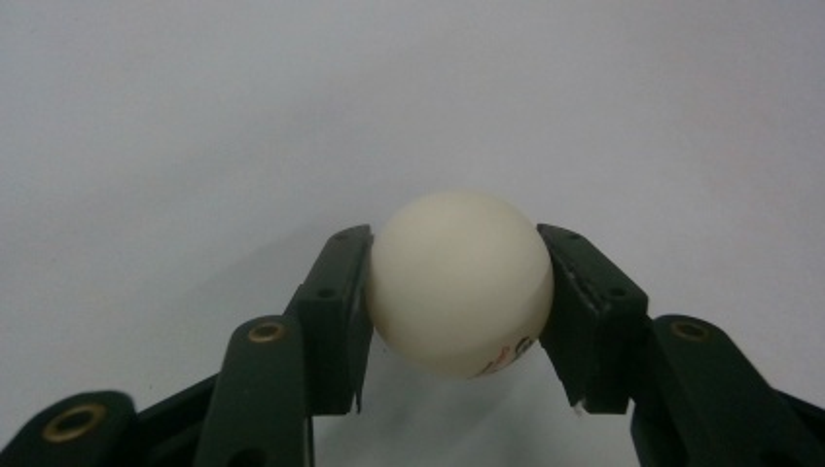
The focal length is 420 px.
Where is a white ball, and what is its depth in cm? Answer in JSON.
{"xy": [460, 283], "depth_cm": 7.3}
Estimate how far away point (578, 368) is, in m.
0.075
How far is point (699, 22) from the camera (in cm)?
22.4
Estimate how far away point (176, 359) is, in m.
0.115
